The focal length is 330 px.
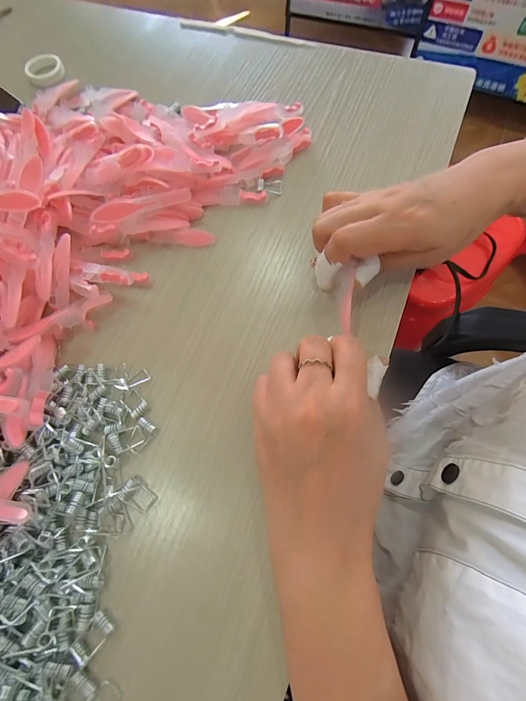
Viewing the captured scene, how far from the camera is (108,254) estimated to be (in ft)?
0.910

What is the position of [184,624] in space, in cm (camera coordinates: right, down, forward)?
(-4.7, 16.3, 19.6)

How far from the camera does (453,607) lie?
0.168m

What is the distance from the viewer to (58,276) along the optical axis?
0.252m

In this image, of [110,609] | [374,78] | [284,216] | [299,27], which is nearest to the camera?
[110,609]

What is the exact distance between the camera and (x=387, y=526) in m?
0.297

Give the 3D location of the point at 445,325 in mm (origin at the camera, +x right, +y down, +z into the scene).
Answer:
(223, -30, 399)

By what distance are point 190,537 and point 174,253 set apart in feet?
0.714

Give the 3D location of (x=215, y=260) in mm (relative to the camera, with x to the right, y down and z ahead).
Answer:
(-41, -77, 279)

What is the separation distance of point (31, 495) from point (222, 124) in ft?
1.091

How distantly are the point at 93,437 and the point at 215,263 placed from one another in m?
0.164

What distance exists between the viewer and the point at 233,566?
202mm

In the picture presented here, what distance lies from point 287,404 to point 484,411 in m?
0.163

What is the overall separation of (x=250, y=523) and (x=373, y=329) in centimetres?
16.3

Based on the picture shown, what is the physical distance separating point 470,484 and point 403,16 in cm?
177.3

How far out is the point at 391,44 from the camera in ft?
4.343

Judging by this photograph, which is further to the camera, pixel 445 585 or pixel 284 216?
pixel 284 216

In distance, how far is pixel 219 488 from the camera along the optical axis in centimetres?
22.2

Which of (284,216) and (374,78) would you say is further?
(374,78)

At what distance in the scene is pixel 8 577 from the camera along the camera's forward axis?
0.639 ft

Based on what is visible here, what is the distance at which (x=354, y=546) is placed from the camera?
169mm

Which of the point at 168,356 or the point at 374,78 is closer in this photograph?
the point at 168,356

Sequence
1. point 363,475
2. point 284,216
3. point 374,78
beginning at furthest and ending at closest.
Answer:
point 374,78
point 284,216
point 363,475
